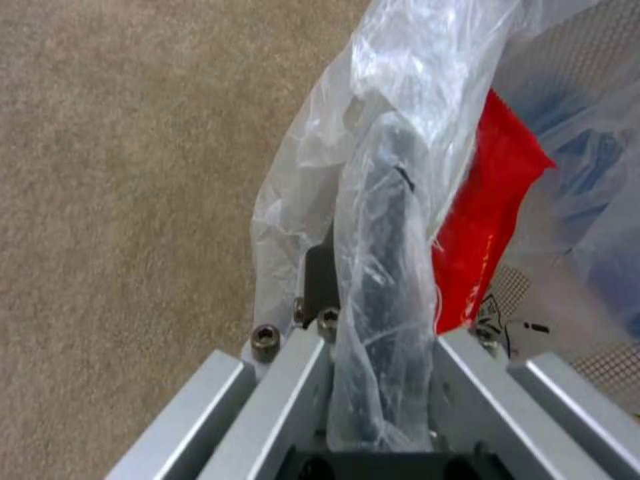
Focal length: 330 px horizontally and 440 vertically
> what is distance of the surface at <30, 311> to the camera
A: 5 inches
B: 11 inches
B
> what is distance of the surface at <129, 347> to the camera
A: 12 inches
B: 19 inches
A
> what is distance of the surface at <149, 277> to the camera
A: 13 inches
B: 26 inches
A
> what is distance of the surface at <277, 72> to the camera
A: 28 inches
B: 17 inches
B
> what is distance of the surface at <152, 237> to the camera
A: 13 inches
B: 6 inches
A
